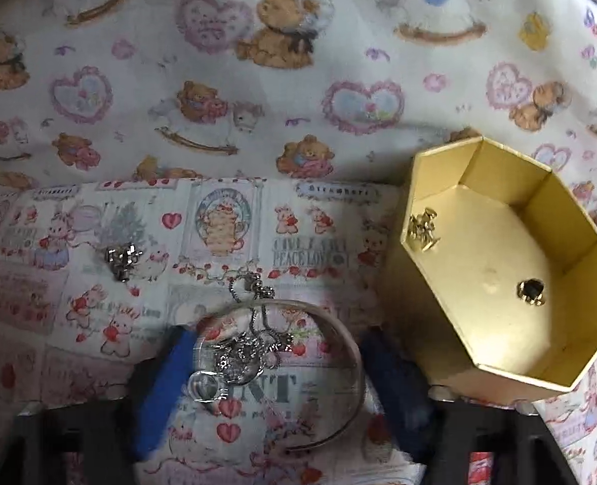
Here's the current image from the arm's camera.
The distance from the camera to the surface at (121, 336) is 11cm.
The surface at (335, 188) is more remote from the camera than the surface at (190, 371) by 6cm.
Measured in 3D, the distance from the surface at (290, 47) to the surface at (121, 336) is 14cm.
Seen from the camera, the surface at (290, 47) lies at a depth of 10cm.
